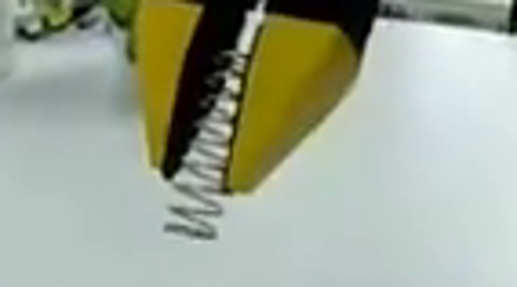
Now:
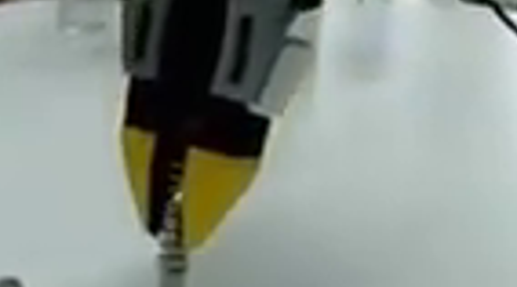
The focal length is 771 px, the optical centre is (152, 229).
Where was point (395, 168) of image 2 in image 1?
[314, 204]
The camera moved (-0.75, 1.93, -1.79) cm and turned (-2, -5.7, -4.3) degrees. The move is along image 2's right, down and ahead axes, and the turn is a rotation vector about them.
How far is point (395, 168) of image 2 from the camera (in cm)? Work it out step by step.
Match in image 1: (314, 204)
Lens distortion: too large to triangulate
Depth ≈ 57.4 cm
